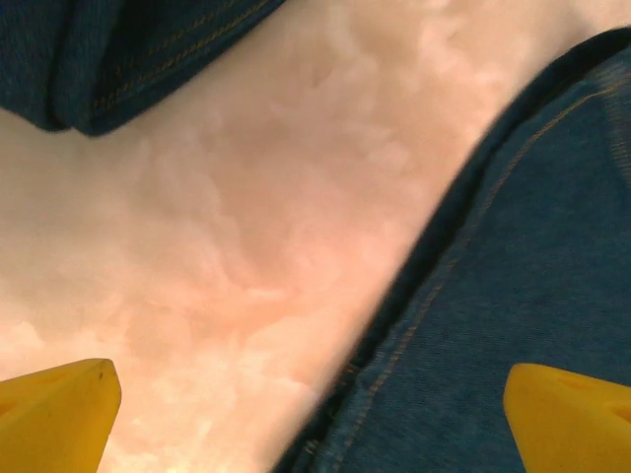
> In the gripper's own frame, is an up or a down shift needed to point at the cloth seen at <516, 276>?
Go down.
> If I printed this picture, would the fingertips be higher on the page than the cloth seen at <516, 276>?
No.
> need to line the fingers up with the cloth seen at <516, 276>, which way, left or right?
I'd say right.
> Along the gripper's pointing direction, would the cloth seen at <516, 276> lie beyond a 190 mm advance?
no
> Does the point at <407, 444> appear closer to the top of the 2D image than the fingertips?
No.
